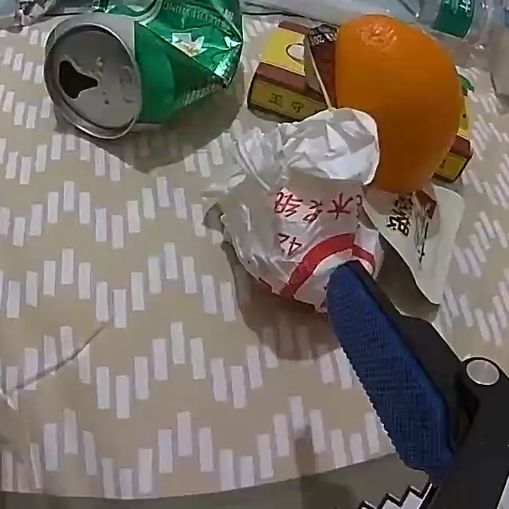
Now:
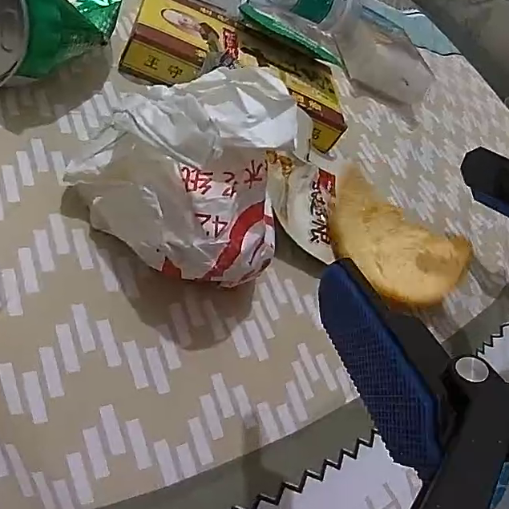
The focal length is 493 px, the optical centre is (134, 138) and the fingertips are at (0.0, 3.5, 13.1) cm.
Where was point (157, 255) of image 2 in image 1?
[252, 270]
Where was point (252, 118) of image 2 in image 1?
[332, 152]
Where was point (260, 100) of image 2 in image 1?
[343, 136]
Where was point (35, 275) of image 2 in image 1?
[143, 295]
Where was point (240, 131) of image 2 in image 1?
[319, 163]
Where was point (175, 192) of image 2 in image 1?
[266, 214]
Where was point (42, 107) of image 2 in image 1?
[171, 148]
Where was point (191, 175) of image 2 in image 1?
[283, 199]
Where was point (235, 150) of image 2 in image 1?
[317, 179]
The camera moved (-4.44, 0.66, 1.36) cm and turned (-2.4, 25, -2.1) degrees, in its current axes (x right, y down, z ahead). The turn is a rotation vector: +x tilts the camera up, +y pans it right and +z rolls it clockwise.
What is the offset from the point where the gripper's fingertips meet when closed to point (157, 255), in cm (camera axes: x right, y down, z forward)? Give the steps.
Match in image 1: (252, 270)
Lens distortion: small
Corrected for the turn = (252, 270) rotated by (2.4, -25, 2.1) degrees = (29, 247)
Disparity in x = 29 − 157 = -128 px
Pixels from centre = 29 − 134 = -105 px
Depth = (focal length × move right − pixels from centre × move ahead) ÷ disparity = (493 × (-4.44) − (-105) × 1.36) ÷ (-128) = (-2188.92 − (-142.8)) ÷ (-128) = -2046.12 ÷ (-128) = 16.0 cm
Right of the camera = (x − centre x) × depth ÷ focal length = (157 − 134) × 16.0 ÷ 493 = 0.7 cm
Down from the camera = (y − centre y) × depth ÷ focal length = (255 − 138) × 16.0 ÷ 493 = 3.8 cm
Offset = (right, down, depth) − fingertips = (0.7, 3.8, 16.0) − (0.0, 3.5, 13.1) = (0.7, 0.3, 2.9) cm
Between the fingers? no
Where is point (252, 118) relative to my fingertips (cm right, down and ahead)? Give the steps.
Match in image 1: (332, 152)
Lens distortion: large, but it mostly cancels out here
Corrected for the turn = (332, 152) rotated by (2.4, -25, 2.1) degrees = (107, 134)
Disparity in x = 107 − 252 = -145 px
Pixels from centre = 107 − 134 = -27 px
Depth = (focal length × move right − pixels from centre × move ahead) ÷ disparity = (493 × (-4.44) − (-27) × 1.36) ÷ (-145) = (-2188.92 − (-36.72)) ÷ (-145) = -2152.2 ÷ (-145) = 14.8 cm
Right of the camera = (x − centre x) × depth ÷ focal length = (252 − 134) × 14.8 ÷ 493 = 3.5 cm
Down from the camera = (y − centre y) × depth ÷ focal length = (118 − 138) × 14.8 ÷ 493 = -0.6 cm
Offset = (right, down, depth) − fingertips = (3.5, -0.6, 14.8) − (0.0, 3.5, 13.1) = (3.5, -4.1, 1.7) cm
Between the fingers? no
